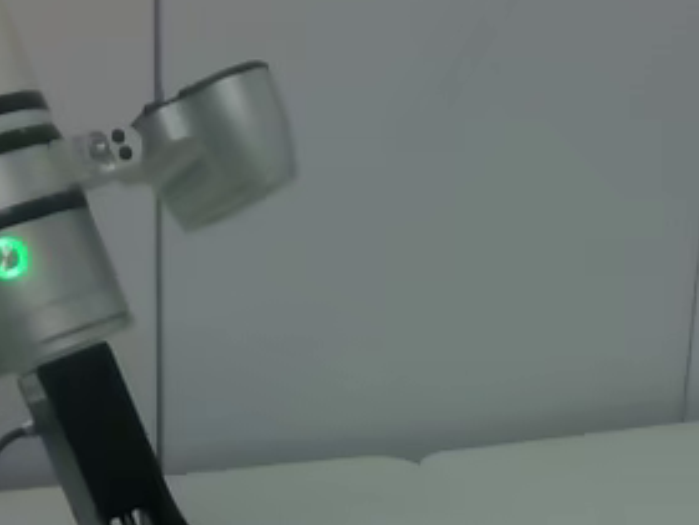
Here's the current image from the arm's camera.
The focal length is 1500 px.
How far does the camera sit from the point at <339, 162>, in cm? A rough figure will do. About 94cm.
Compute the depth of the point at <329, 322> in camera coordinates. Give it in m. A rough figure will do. About 0.96m.
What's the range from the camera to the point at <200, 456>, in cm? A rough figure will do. About 95cm.
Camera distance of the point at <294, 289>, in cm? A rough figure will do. About 95cm.
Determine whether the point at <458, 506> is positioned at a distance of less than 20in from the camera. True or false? False.
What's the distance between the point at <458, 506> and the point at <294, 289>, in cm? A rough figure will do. About 18cm.
